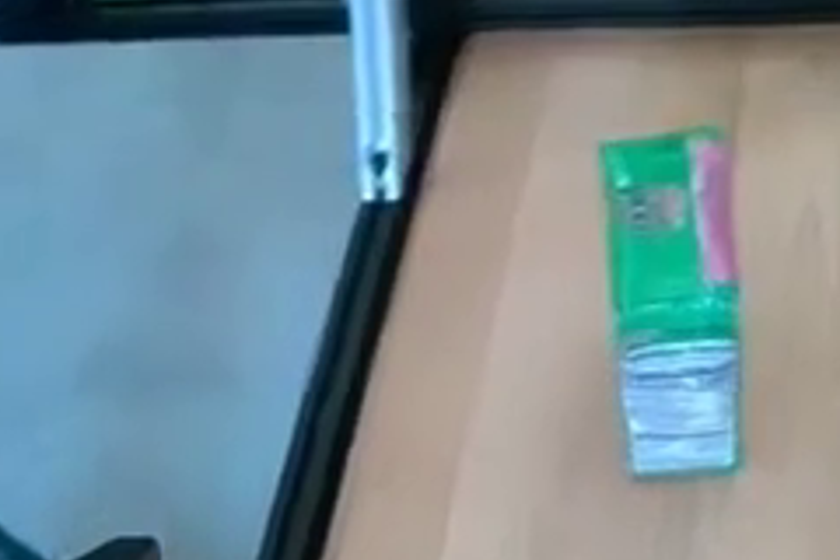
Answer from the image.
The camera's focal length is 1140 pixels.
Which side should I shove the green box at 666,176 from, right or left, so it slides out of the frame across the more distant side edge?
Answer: right
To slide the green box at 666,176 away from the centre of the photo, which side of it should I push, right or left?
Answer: left
